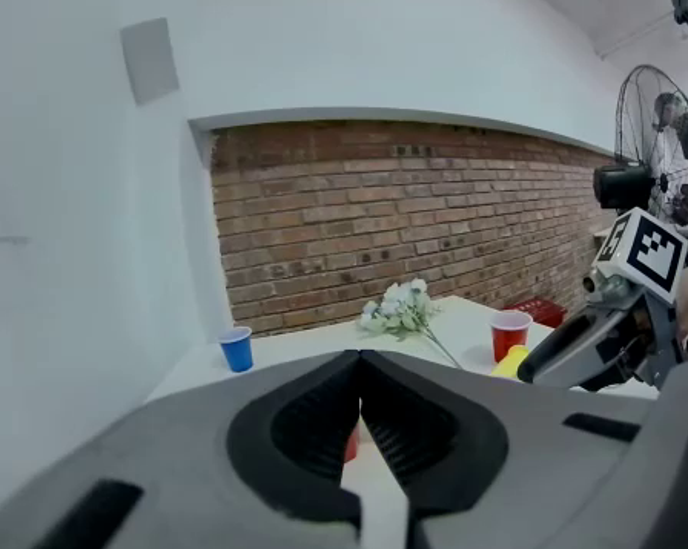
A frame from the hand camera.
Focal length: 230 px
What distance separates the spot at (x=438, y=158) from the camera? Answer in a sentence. Its depth is about 87.9 cm.
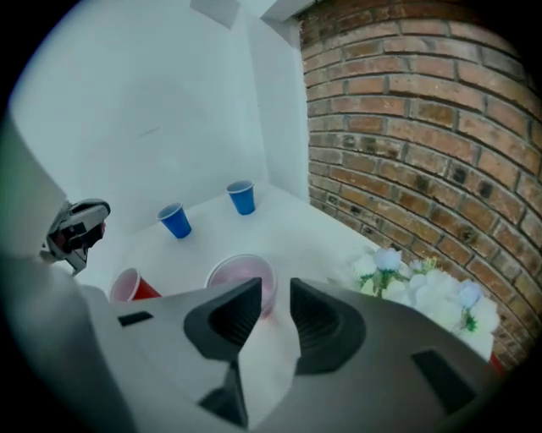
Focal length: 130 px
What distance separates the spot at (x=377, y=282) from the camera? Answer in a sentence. Its depth is about 11.6 cm.
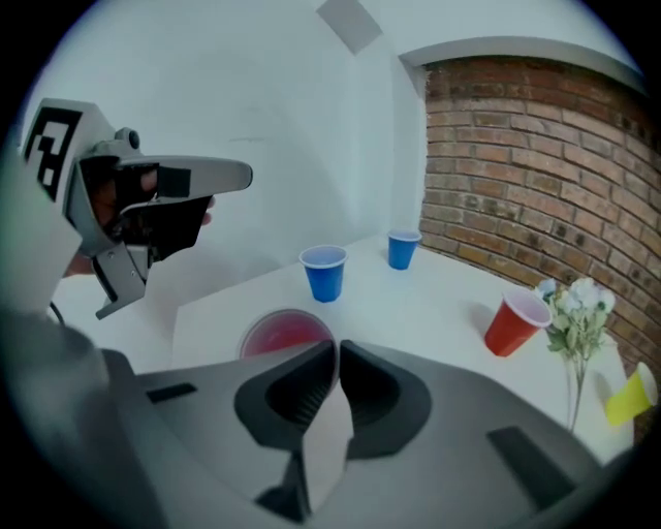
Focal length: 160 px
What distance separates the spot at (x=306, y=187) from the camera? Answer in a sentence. Its depth is about 42.4 cm.
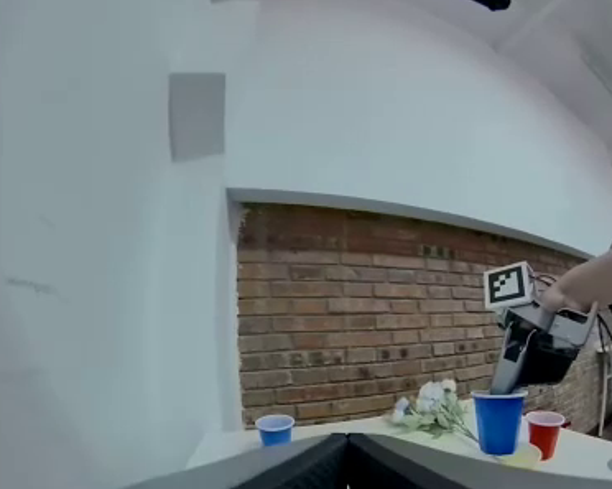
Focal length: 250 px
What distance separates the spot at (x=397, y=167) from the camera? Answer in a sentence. Its depth is about 85.8 cm.
